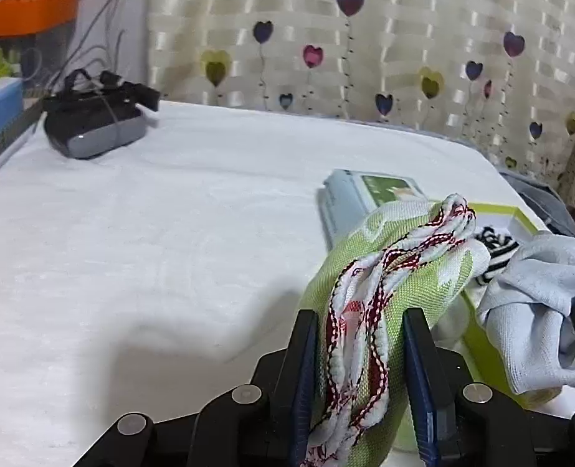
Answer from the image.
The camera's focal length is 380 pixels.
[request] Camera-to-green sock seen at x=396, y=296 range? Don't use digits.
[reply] Eleven centimetres
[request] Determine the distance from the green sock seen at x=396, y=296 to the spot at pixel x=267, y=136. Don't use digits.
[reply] Forty-seven centimetres
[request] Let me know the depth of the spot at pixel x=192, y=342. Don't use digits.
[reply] Twenty-seven centimetres
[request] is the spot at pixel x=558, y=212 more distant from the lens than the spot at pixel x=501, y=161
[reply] No
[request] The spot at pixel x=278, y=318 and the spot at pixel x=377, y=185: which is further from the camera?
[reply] The spot at pixel x=377, y=185
